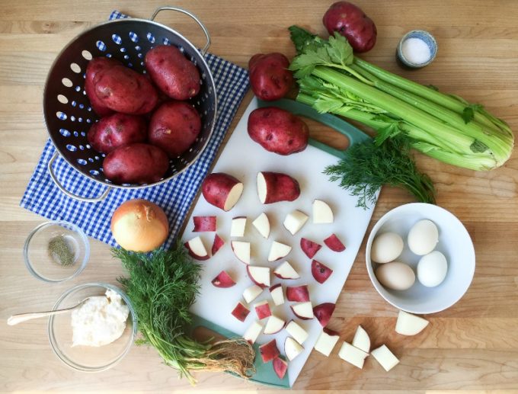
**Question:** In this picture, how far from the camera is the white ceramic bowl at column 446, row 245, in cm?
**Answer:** 91.1 cm

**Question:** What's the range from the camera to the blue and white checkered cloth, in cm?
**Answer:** 92.2 cm

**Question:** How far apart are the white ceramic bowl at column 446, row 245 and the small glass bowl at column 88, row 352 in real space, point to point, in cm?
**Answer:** 58.9 cm

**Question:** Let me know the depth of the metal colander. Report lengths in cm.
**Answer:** 86.0 cm

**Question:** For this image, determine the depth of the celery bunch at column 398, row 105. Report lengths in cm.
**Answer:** 87.5 cm

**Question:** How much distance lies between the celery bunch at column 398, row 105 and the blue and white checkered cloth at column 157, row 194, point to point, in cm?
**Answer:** 40.0 cm

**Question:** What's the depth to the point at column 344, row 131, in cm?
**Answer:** 93.6 cm

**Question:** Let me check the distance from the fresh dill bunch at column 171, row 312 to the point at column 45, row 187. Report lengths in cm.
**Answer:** 28.5 cm

